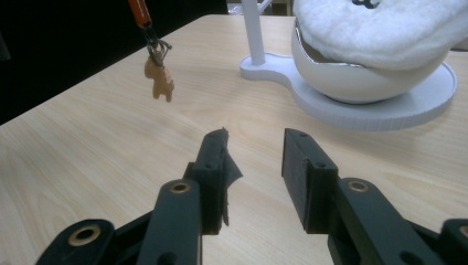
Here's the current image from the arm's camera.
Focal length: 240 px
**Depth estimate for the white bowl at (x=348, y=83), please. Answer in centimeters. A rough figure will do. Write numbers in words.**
twenty centimetres

